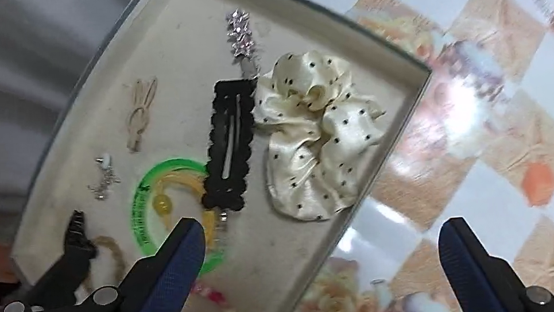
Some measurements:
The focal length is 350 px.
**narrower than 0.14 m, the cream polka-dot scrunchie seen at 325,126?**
Yes

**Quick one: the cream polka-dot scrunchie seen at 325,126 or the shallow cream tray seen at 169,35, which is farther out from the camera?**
The shallow cream tray

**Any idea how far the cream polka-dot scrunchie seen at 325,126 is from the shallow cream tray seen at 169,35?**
15.1 cm

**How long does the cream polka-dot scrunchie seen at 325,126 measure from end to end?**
9.5 cm

